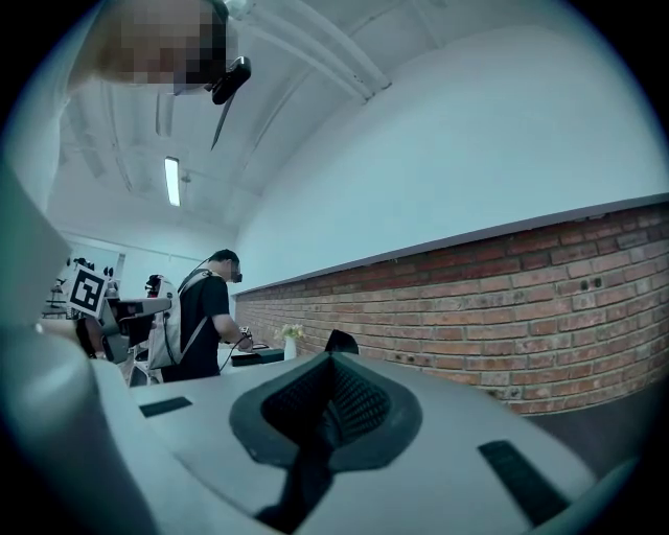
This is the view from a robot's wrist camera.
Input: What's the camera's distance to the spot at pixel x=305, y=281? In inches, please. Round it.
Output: About 49 in.
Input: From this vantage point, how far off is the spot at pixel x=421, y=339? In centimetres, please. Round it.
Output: About 58 cm.
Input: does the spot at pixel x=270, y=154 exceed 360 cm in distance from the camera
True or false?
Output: False.
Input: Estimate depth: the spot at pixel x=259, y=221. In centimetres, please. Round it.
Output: About 201 cm.
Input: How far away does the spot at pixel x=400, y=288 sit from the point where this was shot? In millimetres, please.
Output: About 691 mm.
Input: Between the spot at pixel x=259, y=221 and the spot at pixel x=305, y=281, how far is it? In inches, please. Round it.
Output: About 53 in.
